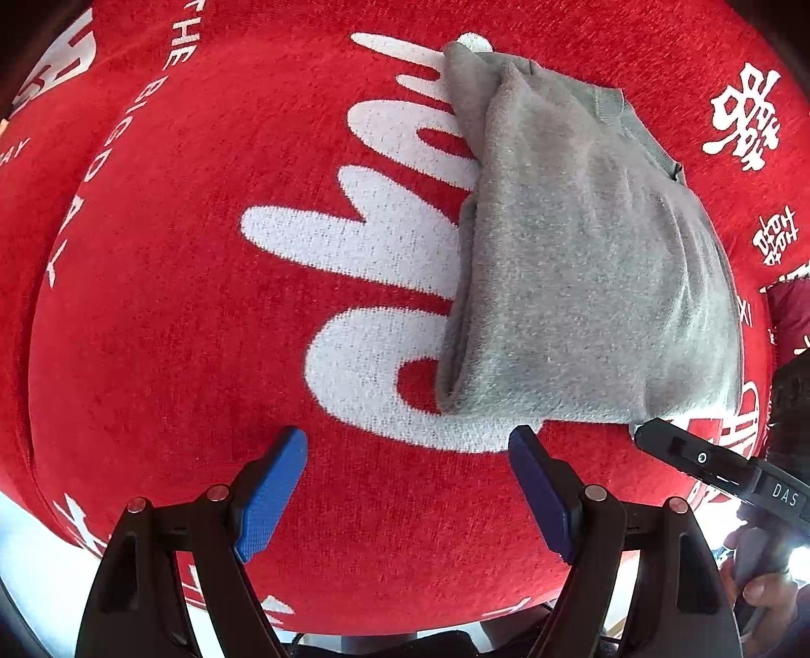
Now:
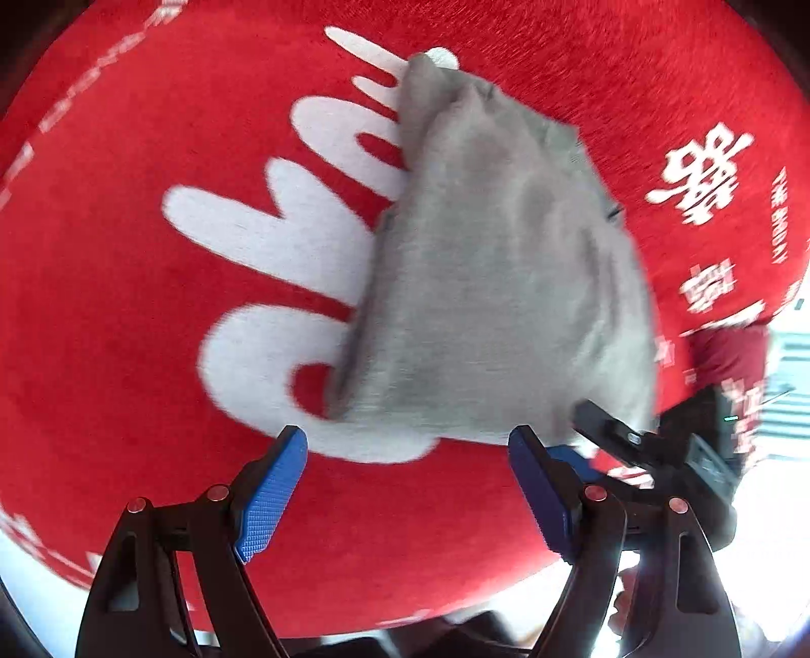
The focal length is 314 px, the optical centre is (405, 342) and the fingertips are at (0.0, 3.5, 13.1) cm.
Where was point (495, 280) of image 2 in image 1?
[581, 256]
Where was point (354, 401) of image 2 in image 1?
[465, 392]
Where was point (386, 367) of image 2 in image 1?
[491, 355]
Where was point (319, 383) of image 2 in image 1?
[428, 378]
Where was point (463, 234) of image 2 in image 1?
[544, 214]
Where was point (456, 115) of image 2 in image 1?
[508, 97]
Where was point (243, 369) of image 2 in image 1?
[348, 373]
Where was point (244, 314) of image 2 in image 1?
[342, 319]
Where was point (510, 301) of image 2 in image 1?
[598, 276]
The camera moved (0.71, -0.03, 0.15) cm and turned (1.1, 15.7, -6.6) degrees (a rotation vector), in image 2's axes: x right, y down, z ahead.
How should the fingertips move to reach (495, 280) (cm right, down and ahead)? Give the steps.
In image 1: (581, 256)
Lens distortion: too large to triangulate
Estimated depth ≈ 17.5 cm
Right of the camera ≈ 5.3 cm
Down from the camera ≈ -3.6 cm
From the fingertips = (right, down, depth) − fingertips = (5.3, -3.6, 17.5) − (0.0, 3.5, 13.1) = (5.3, -7.1, 4.4) cm
Is that point where the fingertips would close? no
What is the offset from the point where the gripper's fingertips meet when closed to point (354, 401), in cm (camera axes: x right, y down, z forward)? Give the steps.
In image 1: (465, 392)
Lens distortion: too large to triangulate
Estimated depth ≈ 12.9 cm
Right of the camera = (x − centre x) × depth ÷ focal length = (354 − 405) × 12.9 ÷ 314 = -2.1 cm
Down from the camera = (y − centre y) × depth ÷ focal length = (401 − 342) × 12.9 ÷ 314 = 2.4 cm
From the fingertips = (right, down, depth) − fingertips = (-2.1, 2.4, 12.9) − (0.0, 3.5, 13.1) = (-2.1, -1.1, -0.2) cm
Is that point where the fingertips would close? maybe
